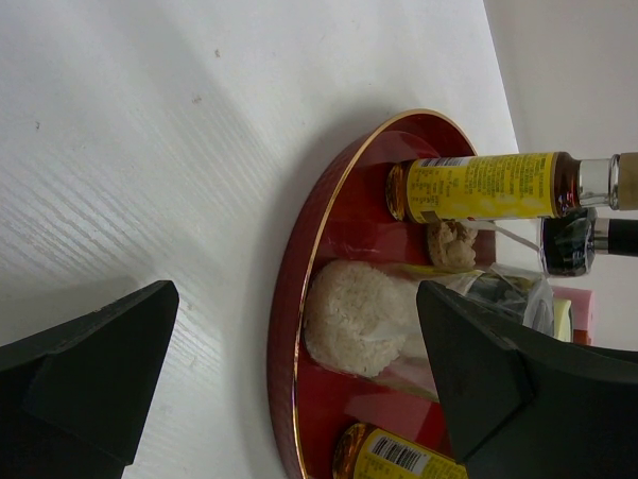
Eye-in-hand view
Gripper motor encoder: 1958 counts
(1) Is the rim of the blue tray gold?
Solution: The rim is gold, but the tray is red.
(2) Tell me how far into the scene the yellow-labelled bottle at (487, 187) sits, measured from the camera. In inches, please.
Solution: 9.5
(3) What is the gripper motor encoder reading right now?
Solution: The gripper motor encoder reads 1958 counts.
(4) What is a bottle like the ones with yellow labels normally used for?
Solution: It is normally used to hold and pour a liquid.
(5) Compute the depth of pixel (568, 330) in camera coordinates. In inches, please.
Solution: 9.4
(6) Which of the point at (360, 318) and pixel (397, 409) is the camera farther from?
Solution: pixel (397, 409)
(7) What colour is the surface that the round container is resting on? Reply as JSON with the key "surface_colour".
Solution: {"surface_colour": "white"}
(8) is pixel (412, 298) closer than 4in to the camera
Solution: no
